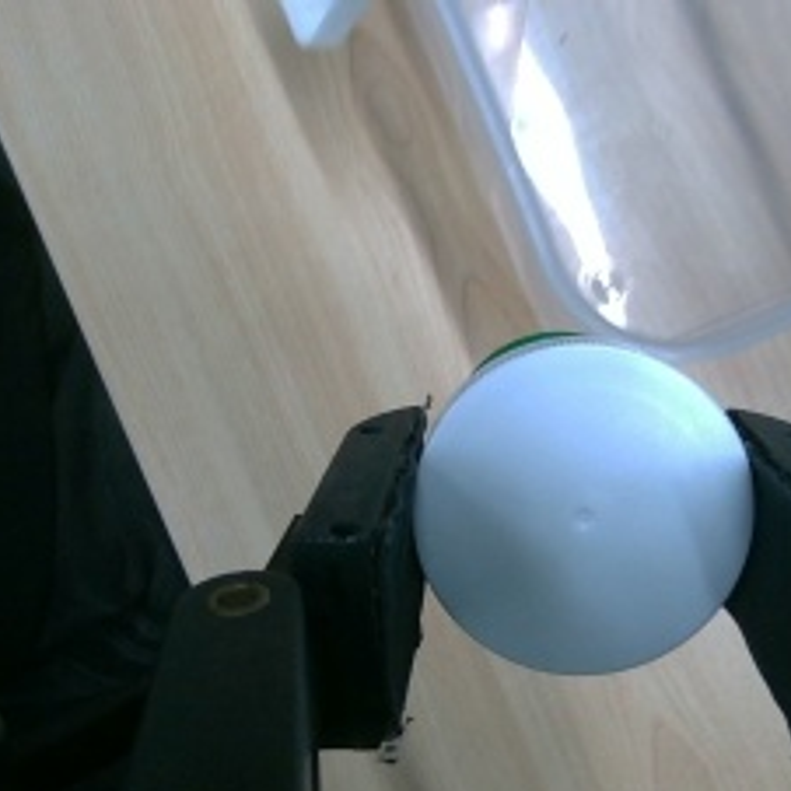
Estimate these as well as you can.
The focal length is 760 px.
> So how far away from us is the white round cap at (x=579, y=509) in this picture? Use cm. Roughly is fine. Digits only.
9
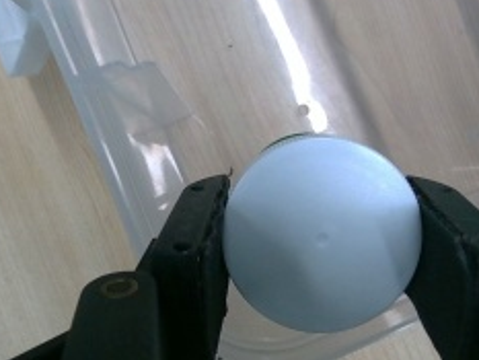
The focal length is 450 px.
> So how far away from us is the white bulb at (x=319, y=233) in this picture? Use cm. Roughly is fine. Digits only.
9
